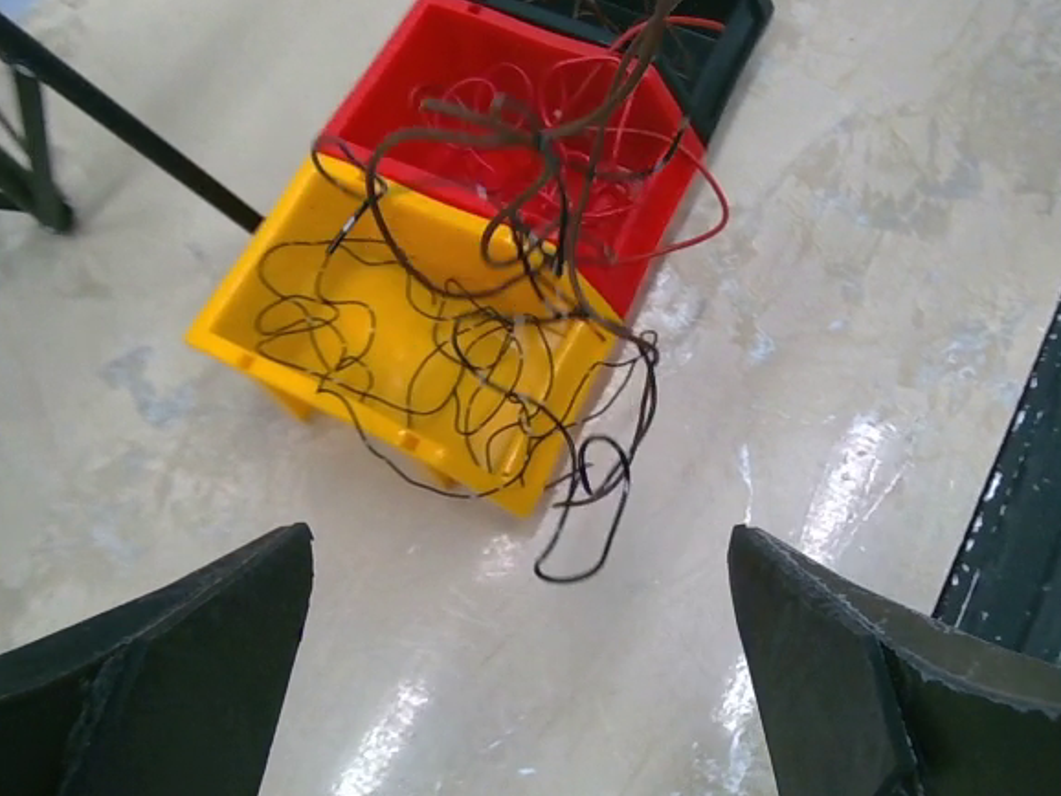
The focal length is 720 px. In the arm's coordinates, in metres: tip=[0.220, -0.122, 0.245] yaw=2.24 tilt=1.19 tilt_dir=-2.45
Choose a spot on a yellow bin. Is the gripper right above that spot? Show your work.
Yellow bin: pixel (351, 340)
Going straight down, the gripper lands at: (561, 629)
Error right in the image ≈ -0.120 m
Error up in the image ≈ 0.161 m
Image right, in the arm's axes = (cos(yaw), sin(yaw)) = (cos(2.24), sin(2.24)) = (-0.620, 0.784)
Image up, in the arm's axes = (-sin(yaw), cos(yaw)) = (-0.784, -0.620)
Move = error right × image right + error up × image up = -0.120 × (-0.620, 0.784) + 0.161 × (-0.784, -0.620) = (-0.052, -0.194) m
Goal = tip + move = (0.220, -0.122) + (-0.052, -0.194) = (0.168, -0.316) m
Length of the move = √((-0.052)² + (-0.194)²) = 0.201 m
Lined up (within 0.02 m)? 0.201 ≥ 0.02, so no
